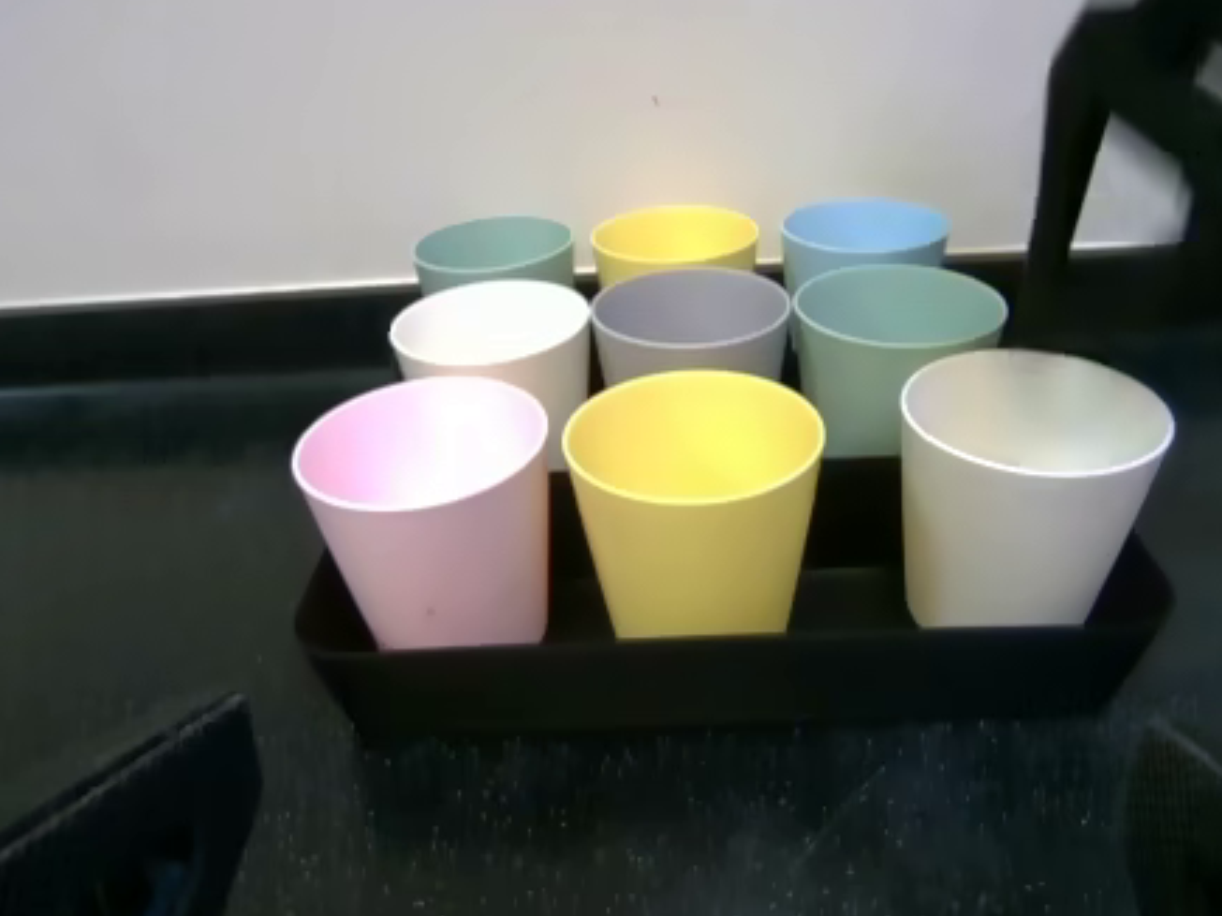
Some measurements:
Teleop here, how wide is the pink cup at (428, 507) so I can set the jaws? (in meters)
About 0.069 meters.
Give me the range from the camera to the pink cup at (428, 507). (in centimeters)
About 24.9 centimeters.
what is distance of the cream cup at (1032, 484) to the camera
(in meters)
About 0.249 meters.
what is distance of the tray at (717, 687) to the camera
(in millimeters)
About 276 millimeters.
